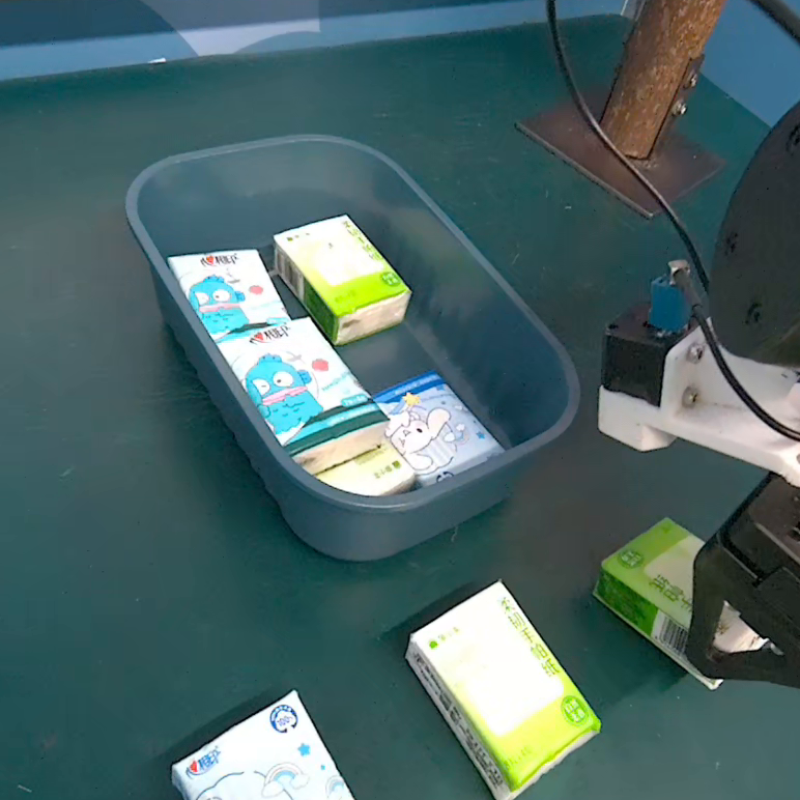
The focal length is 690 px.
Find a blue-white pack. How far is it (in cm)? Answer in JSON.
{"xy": [439, 437], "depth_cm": 34.8}
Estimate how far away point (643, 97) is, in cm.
56.4
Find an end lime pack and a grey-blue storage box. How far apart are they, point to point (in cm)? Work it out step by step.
End lime pack: at (509, 701), depth ≈ 28.2 cm
Grey-blue storage box: at (211, 200), depth ≈ 39.8 cm
Gap across the image ≈ 28.2 cm
Depth gap = 39.8 - 28.2 = 11.6 cm
Total distance = √(gap across the image² + depth gap²) = √(28.2² + 11.6²) = 30.5 cm
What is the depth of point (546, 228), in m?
0.506
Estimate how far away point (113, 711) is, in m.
0.276
